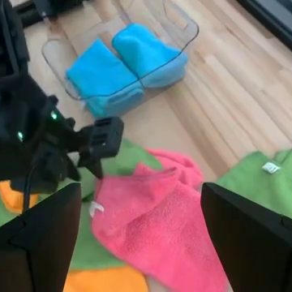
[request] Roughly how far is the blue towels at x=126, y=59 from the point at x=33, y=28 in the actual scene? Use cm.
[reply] About 30.3 cm, straight-line.
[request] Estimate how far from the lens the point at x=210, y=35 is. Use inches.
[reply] 23.3 in, roughly.
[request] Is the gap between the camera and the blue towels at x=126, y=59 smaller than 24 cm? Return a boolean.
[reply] false
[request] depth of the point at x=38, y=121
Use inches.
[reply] About 11.1 in from the camera.
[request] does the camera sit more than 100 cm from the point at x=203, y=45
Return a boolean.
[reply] false
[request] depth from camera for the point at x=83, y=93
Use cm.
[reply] 49.5 cm, roughly.
